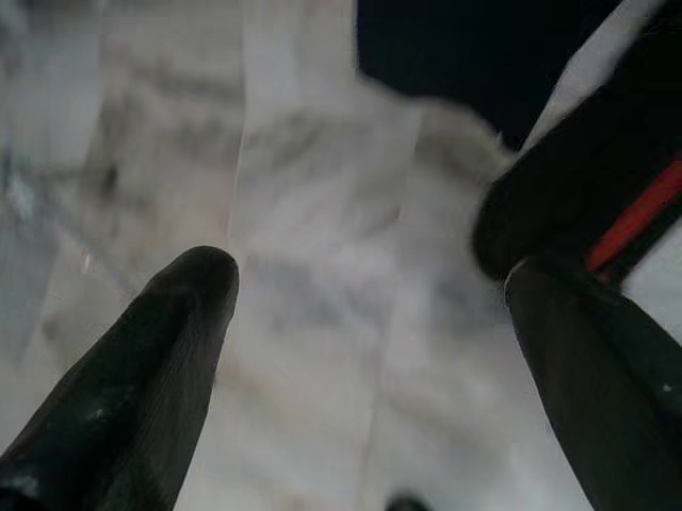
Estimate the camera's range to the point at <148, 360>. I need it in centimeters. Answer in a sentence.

From the viewpoint of this photo, the point at <148, 360> is 6.0 cm away.

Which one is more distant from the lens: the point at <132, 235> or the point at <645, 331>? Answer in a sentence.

Comparing the point at <132, 235> with the point at <645, 331>, the object at greater depth is the point at <132, 235>.

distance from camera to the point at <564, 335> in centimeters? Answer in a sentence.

The point at <564, 335> is at a depth of 7.8 cm.

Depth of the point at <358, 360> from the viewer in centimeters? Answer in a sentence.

By my estimate, the point at <358, 360> is 69.2 cm from the camera.

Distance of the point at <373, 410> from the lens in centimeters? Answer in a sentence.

The distance from the camera to the point at <373, 410> is 66.6 cm.

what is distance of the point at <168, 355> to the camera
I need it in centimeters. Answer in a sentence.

The depth of the point at <168, 355> is 6.3 cm.

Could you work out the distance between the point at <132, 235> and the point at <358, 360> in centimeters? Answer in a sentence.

The point at <358, 360> lies at a distance from the point at <132, 235> of about 47.9 cm.

